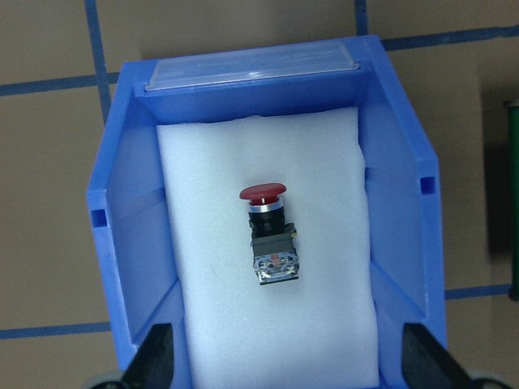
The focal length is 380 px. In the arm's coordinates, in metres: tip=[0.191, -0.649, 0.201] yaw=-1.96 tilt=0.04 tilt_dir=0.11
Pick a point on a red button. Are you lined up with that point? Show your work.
Red button: at (263, 194)
Spot straight below the gripper: (281, 253)
Gap right in the image ≈ -0.012 m
Gap up in the image ≈ 0.048 m
Image right, in the arm's axes = (cos(yaw), sin(yaw)) = (cos(-1.96), sin(-1.96)) = (-0.379, -0.925)
Image up, in the arm's axes = (-sin(yaw), cos(yaw)) = (0.925, -0.379)
Move = gap right × image right + gap up × image up = -0.012 × (-0.379, -0.925) + 0.048 × (0.925, -0.379) = (0.049, -0.007) m
New position = tip + move = (0.191, -0.649) + (0.049, -0.007) = (0.240, -0.656) m
Distance to move = √(0.049² + (-0.007)²) = 0.049 m
Lined up (within 0.02 m)? 0.049 ≥ 0.02, so no
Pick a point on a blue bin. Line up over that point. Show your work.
Blue bin: at (337, 73)
Spot straight below the gripper: (281, 253)
Gap right in the image ≈ 0.043 m
Gap up in the image ≈ 0.135 m
Image right, in the arm's axes = (cos(yaw), sin(yaw)) = (cos(-1.96), sin(-1.96)) = (-0.379, -0.925)
Image up, in the arm's axes = (-sin(yaw), cos(yaw)) = (0.925, -0.379)
Move = gap right × image right + gap up × image up = 0.043 × (-0.379, -0.925) + 0.135 × (0.925, -0.379) = (0.109, -0.091) m
New position = tip + move = (0.191, -0.649) + (0.109, -0.091) = (0.300, -0.740) m
Distance to move = √(0.109² + (-0.091)²) = 0.142 m
Lined up already (within 0.02 m)? 0.142 ≥ 0.02, so no
